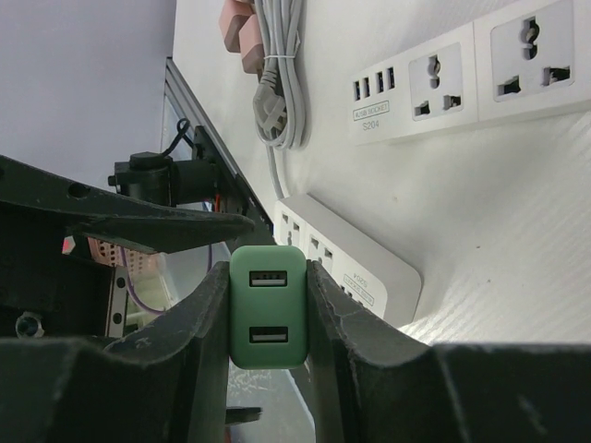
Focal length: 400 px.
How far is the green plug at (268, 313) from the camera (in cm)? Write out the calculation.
Physical size: about 3.9 cm
Endpoints: (268, 246), (268, 368)
Apparent size = 368 - 246 = 122 px
Depth = focal length * physical size / apparent size = 400 * 3.9 / 122 = 12.8 cm
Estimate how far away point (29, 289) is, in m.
0.176
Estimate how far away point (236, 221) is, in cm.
19.5
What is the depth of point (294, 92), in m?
0.369
